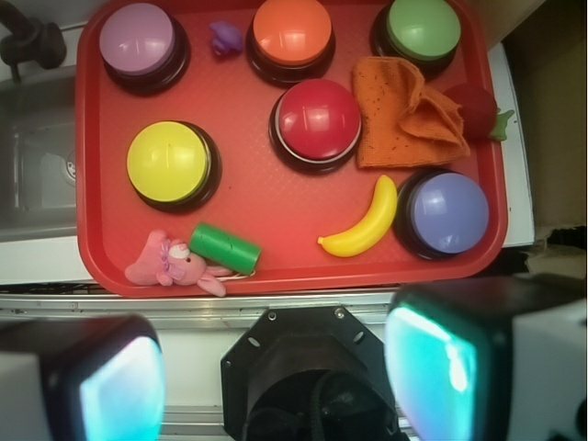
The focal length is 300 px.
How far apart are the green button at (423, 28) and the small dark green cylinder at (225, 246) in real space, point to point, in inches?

10.5 inches

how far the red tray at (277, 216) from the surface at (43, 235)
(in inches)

9.3 inches

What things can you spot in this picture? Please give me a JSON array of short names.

["red tray", "purple button", "orange button", "green button", "red button", "yellow button", "blue-violet button", "orange cloth", "yellow banana", "green cylinder", "pink plush toy", "small purple object", "dark red object with a green tip", "sink", "faucet", "gripper fingers"]

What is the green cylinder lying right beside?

The green cylinder is lying right beside the pink plush toy.

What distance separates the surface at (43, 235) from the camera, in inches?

11.4 inches

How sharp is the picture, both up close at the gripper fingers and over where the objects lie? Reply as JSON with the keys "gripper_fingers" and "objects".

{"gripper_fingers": "blurry", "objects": "mostly in focus"}

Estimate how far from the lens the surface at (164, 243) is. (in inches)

10.6 inches

